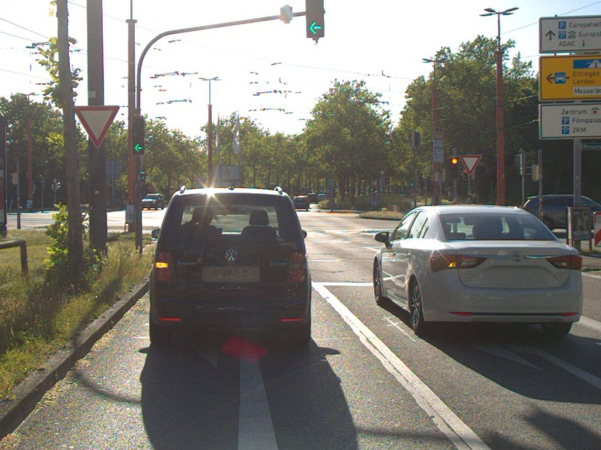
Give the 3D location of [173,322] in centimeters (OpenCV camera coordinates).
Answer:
(-126, 92, 792)

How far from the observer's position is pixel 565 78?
22.9 m

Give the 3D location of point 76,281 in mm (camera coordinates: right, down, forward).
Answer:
(-3298, 796, 11664)

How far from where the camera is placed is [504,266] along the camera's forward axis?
8697mm

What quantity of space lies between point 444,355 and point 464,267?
3.36 ft

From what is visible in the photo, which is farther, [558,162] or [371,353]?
[558,162]

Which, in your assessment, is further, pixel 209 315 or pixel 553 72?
pixel 553 72

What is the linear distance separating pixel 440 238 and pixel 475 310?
968 millimetres

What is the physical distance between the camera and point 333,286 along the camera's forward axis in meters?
14.3

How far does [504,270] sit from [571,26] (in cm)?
1614

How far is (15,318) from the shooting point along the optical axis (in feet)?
27.2

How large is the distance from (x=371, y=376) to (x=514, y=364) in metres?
1.54

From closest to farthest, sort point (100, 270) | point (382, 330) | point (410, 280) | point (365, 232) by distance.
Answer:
point (382, 330)
point (410, 280)
point (100, 270)
point (365, 232)

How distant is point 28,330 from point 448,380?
408 centimetres

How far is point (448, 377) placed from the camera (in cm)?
721

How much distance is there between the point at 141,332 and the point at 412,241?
139 inches

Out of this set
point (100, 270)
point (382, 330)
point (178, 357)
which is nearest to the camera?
point (178, 357)

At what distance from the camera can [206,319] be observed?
26.0 ft

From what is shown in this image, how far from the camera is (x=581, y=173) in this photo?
244 ft

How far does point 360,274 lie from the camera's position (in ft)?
55.4

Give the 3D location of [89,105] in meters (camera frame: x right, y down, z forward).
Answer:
(-3.81, -2.05, 14.24)

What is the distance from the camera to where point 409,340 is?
29.5 ft

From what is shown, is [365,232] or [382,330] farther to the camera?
[365,232]
